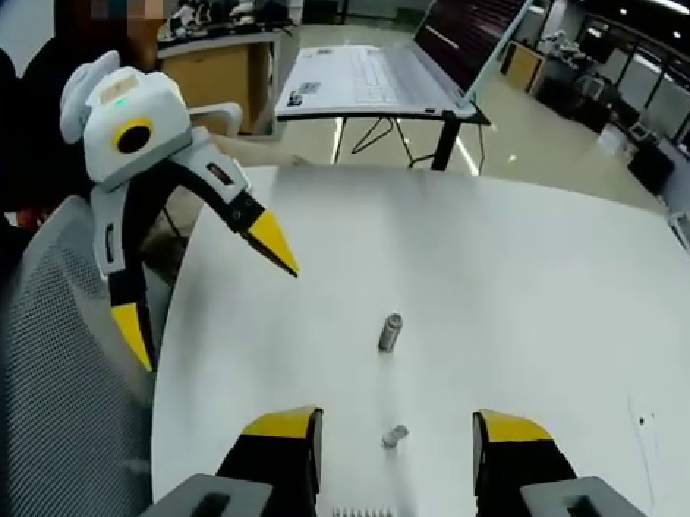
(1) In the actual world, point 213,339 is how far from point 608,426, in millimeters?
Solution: 476 millimeters.
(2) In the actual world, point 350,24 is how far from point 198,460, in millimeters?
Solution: 6552 millimeters.
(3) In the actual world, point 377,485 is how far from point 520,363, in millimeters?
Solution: 206 millimeters.
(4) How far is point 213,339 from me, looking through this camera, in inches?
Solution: 11.9 inches.
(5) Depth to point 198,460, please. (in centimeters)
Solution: 22.0 centimeters.
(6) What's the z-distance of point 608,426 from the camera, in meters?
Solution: 0.231 meters.
